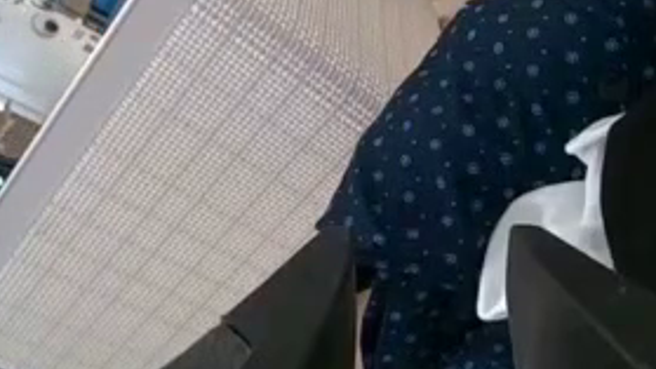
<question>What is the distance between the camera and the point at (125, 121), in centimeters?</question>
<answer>The camera is 41 centimeters from the point at (125, 121).</answer>
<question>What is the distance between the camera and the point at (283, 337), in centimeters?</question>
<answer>The camera is 7 centimeters from the point at (283, 337).</answer>
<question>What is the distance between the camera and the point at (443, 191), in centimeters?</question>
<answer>The camera is 32 centimeters from the point at (443, 191).</answer>
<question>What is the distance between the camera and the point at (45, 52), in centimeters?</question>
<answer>The camera is 342 centimeters from the point at (45, 52).</answer>
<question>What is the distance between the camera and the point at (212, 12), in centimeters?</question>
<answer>The camera is 37 centimeters from the point at (212, 12).</answer>
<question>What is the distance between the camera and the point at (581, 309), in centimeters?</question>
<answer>The camera is 8 centimeters from the point at (581, 309).</answer>
